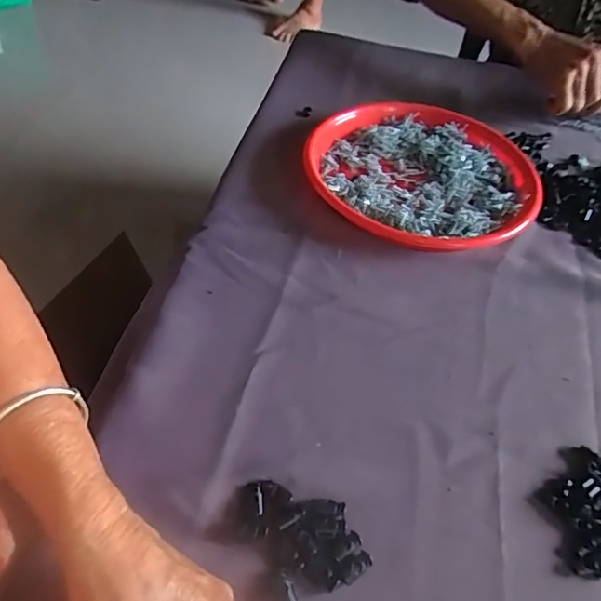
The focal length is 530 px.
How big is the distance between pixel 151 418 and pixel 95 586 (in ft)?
0.46

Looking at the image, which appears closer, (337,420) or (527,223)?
(337,420)

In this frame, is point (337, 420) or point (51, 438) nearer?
point (51, 438)

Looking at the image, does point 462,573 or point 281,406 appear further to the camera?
point 281,406

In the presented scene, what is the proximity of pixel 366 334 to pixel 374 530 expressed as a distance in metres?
0.15

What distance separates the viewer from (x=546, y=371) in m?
0.42

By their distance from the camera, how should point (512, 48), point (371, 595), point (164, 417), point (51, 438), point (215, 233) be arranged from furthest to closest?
point (512, 48) → point (215, 233) → point (164, 417) → point (371, 595) → point (51, 438)

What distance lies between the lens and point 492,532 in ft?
1.10

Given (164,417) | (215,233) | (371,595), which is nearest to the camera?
(371,595)

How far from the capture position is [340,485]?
1.136 ft

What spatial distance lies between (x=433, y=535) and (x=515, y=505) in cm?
6.3

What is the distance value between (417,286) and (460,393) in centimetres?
10.9

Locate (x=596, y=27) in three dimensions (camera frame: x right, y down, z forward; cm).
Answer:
(38.2, -35.2, 68.5)

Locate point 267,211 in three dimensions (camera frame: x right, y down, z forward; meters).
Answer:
(-0.033, -0.088, 0.525)

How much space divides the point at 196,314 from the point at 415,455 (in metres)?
0.20

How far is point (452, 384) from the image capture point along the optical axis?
400mm

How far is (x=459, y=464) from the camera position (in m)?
0.36

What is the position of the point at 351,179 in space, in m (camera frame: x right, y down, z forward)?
(0.054, -0.128, 0.560)

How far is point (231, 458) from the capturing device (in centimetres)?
35.3

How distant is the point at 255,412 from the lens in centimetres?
37.8

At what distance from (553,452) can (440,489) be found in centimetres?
9.1

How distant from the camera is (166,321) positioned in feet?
1.37

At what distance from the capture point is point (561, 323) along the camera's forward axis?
1.495ft
